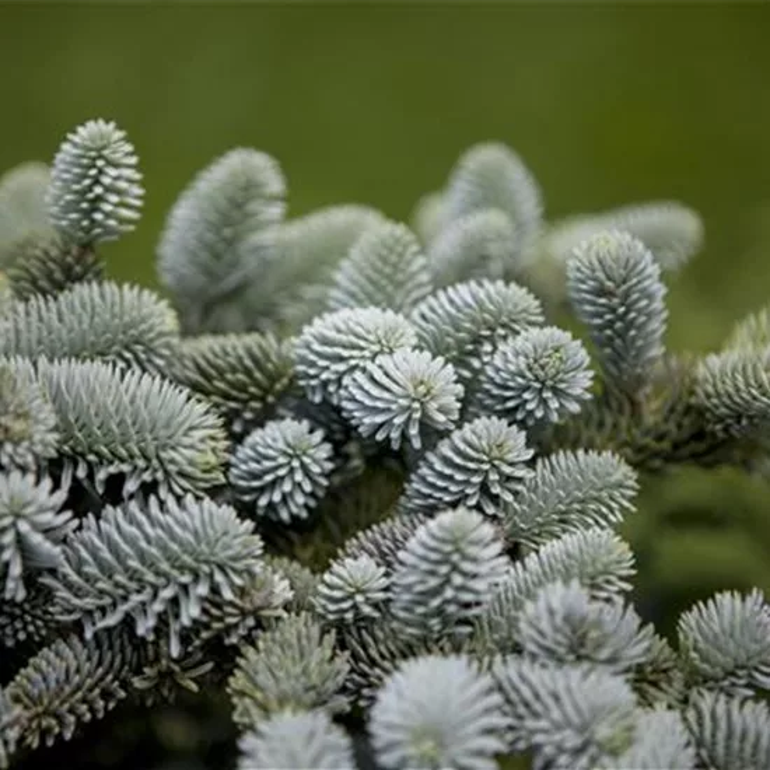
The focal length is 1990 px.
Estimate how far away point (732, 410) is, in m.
0.556
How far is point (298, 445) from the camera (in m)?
0.522
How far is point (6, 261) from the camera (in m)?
0.587
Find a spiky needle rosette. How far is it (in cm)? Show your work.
Position in the image: (620, 305)
Opposite edges: (602, 233), (639, 389)
Apparent span = √((639 - 602)² + (389 - 233)²) = 160 px
Real span ≈ 4.5 cm
Depth = focal length · real span / apparent span = 1990 · 4.5 / 160 = 56.0 cm
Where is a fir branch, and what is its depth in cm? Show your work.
Position in the image: (154, 567)
Opposite edges: (53, 590), (261, 539)
Apparent span = √((261 - 53)² + (590 - 539)²) = 214 px
Real span ≈ 5.1 cm
Depth = focal length · real span / apparent span = 1990 · 5.1 / 214 = 47.4 cm
